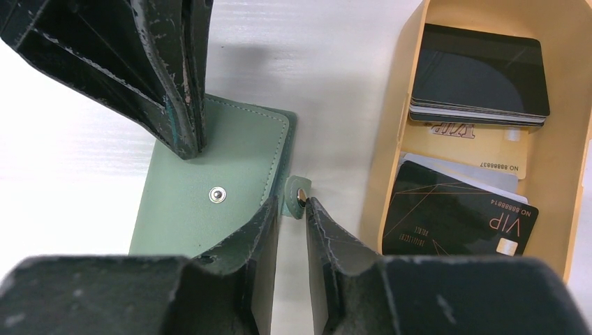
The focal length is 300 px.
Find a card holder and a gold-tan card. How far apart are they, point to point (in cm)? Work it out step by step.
Card holder: pixel (183, 222), depth ≈ 15.8 cm
Gold-tan card: pixel (490, 146), depth ≈ 18.6 cm
Gap in the image plane ≈ 18.4 cm
Depth gap = 18.6 - 15.8 = 2.8 cm
Total distance = √(gap in the image plane² + depth gap²) = √(18.4² + 2.8²) = 18.6 cm
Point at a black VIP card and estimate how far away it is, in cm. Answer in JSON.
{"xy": [449, 218], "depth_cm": 16.8}
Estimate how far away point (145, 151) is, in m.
0.182
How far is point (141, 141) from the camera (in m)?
0.182
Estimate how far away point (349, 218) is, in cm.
18.8
